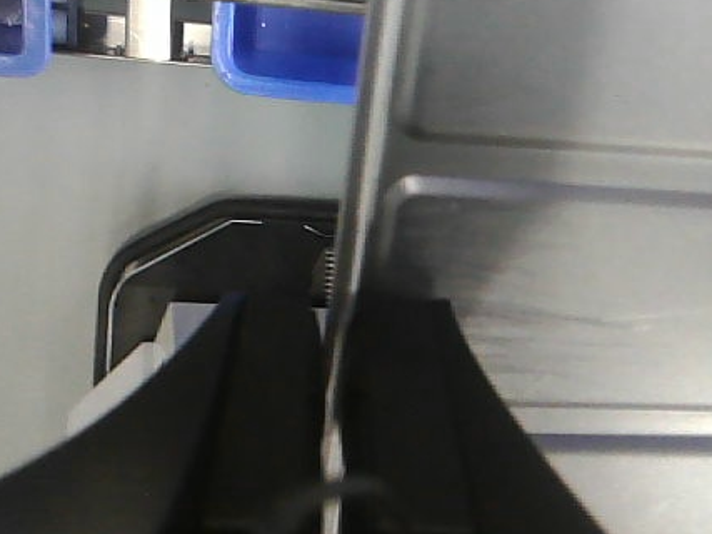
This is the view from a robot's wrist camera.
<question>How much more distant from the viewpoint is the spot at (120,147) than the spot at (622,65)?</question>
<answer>83.8 centimeters</answer>
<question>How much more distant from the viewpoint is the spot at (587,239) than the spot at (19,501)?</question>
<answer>6.6 centimeters</answer>
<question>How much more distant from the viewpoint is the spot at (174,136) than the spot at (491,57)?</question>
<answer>83.6 centimeters</answer>
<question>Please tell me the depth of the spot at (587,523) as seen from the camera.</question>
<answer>7.7 centimeters</answer>
